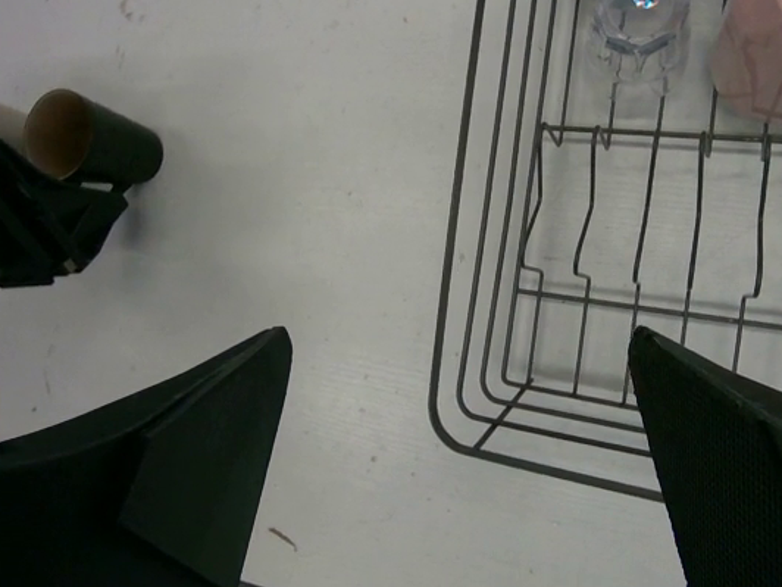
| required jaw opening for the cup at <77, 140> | 5.8 centimetres |
